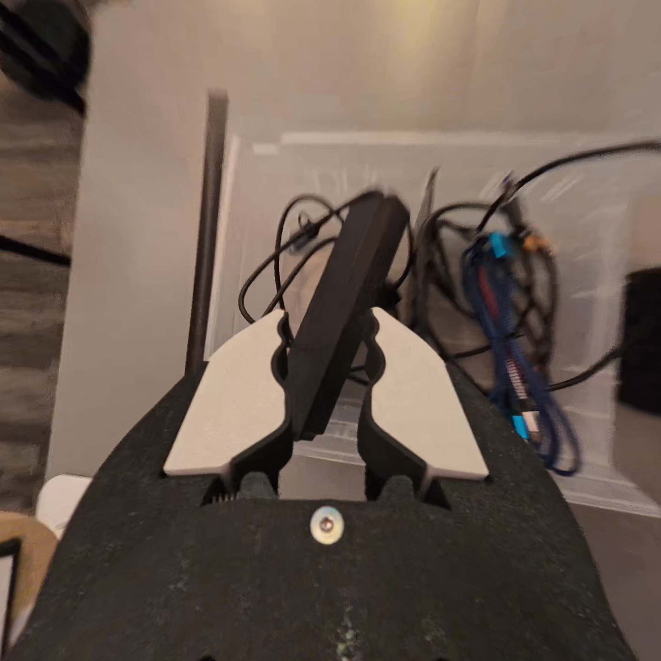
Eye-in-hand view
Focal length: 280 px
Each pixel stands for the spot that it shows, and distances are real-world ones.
How far are the point at (652, 566) and the point at (345, 317) from each other? Round it.
Answer:
Roughly 0.34m in a straight line.
How far does the point at (241, 427) sit from the point at (18, 307)? Round it.
Answer:
1.71m
Which is the far one, the point at (200, 150) or the point at (241, 427)?
Answer:
Looks like the point at (200, 150).
Compute the depth of the point at (244, 216) in camera coordinates. Round it.
Answer:
0.22m from the camera.
In this image, is the point at (18, 307) over 0.5m away from the camera?
Answer:
Yes
distance from camera to the point at (345, 317)? Round it.
Answer:
Looks like 0.17m.
Measure the point at (200, 150) to the point at (244, 216), straight line. Round it.
Answer:
That's roughly 0.17m.
What depth does the camera see the point at (652, 566) at? Round it.
Answer:
Roughly 0.24m.
